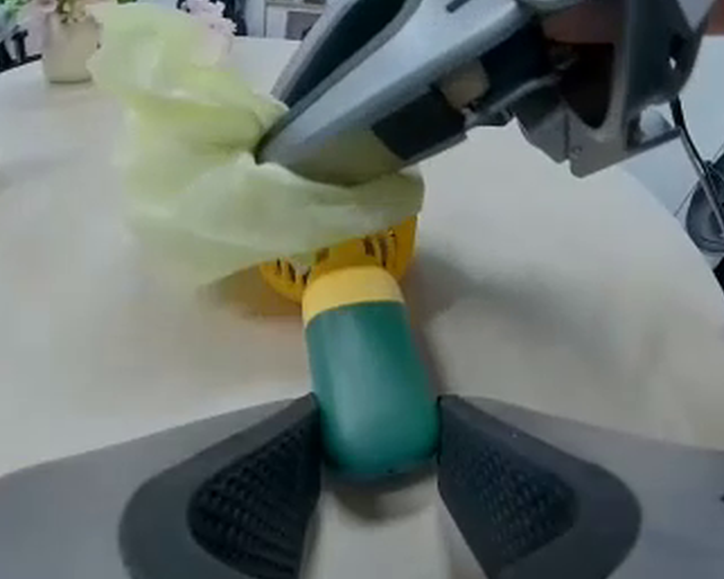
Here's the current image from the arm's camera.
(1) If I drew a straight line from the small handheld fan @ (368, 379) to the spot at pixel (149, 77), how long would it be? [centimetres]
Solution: A string stretched from the small handheld fan @ (368, 379) to the spot at pixel (149, 77) would measure 12.1cm.
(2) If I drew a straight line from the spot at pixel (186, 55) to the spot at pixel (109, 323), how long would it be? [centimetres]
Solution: A string stretched from the spot at pixel (186, 55) to the spot at pixel (109, 323) would measure 11.2cm.
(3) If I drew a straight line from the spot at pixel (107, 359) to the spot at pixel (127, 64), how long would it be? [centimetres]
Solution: A string stretched from the spot at pixel (107, 359) to the spot at pixel (127, 64) would measure 10.9cm.
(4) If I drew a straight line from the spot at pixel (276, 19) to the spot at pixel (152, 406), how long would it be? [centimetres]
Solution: A string stretched from the spot at pixel (276, 19) to the spot at pixel (152, 406) would measure 430.5cm.
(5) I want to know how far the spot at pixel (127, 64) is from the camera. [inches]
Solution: The z-distance from the camera to the spot at pixel (127, 64) is 3.3in.
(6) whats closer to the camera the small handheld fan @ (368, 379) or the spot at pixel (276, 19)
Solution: Between the small handheld fan @ (368, 379) and the spot at pixel (276, 19), the one that comes first in depth is the small handheld fan @ (368, 379).
